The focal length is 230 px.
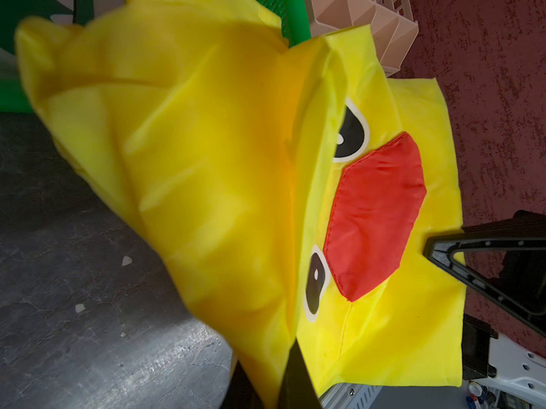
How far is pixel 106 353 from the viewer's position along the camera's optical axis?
0.679ft

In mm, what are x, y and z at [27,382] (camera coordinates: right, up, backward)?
(-192, -131, -178)

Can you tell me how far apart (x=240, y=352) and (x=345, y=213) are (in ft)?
0.385

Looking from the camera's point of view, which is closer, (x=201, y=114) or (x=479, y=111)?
(x=201, y=114)

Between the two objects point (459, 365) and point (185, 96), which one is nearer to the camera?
point (185, 96)

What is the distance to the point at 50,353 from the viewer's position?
0.187 m

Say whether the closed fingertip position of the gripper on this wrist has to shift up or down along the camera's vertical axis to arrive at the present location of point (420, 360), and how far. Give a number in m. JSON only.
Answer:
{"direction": "down", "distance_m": 0.066}

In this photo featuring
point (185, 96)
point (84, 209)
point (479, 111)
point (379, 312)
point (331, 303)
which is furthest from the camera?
point (479, 111)

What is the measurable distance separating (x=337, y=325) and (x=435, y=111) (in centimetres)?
16.7

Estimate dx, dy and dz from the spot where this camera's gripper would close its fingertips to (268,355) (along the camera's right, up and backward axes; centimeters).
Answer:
(0.0, 0.7, 2.7)

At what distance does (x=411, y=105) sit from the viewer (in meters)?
0.171

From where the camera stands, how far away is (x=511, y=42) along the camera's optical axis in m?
0.432

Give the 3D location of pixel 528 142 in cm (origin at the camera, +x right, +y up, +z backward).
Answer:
(49.7, 11.3, -45.0)

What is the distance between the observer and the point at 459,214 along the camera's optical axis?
0.575ft

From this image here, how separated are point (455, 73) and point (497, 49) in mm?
69

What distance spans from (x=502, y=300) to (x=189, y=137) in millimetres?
219

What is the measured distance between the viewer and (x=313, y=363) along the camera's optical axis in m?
0.149

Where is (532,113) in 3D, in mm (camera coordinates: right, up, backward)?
(490, 161, -436)

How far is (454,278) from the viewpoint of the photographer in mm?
179

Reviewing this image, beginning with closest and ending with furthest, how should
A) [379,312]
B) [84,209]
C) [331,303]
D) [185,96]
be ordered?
[185,96] → [331,303] → [379,312] → [84,209]

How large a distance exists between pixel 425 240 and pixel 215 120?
0.180 meters

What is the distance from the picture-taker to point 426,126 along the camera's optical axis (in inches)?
6.79

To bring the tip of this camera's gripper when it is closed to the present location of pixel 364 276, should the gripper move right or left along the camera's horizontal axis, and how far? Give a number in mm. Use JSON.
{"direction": "right", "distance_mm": 69}

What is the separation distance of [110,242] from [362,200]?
0.750 feet

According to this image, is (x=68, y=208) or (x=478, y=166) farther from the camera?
(x=478, y=166)

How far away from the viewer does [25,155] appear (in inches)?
7.46

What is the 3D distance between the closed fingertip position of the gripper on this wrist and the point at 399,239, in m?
0.124
